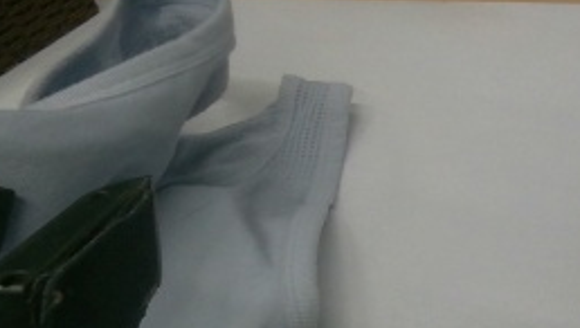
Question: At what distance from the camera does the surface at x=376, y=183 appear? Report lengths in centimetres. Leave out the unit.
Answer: 26.0

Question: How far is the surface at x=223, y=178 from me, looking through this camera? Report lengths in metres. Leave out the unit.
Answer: 0.284

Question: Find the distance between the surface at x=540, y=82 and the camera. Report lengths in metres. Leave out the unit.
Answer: 0.298

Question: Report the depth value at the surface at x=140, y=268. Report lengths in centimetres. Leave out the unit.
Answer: 8.2

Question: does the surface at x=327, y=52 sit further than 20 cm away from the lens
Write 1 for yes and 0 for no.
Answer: 1

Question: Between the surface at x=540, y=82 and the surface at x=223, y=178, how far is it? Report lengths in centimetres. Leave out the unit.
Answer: 20.5

